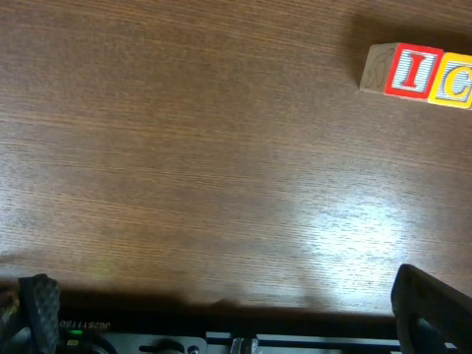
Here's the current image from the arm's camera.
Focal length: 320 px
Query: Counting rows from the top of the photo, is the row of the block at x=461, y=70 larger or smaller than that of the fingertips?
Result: The row number is smaller for the block at x=461, y=70.
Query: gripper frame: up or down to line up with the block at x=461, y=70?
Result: Move up.
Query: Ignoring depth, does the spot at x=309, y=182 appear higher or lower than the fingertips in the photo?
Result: In the photo, the spot at x=309, y=182 appears higher than the fingertips.
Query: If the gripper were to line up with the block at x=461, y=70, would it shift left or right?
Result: Right, that's it.
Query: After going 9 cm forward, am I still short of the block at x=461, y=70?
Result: yes
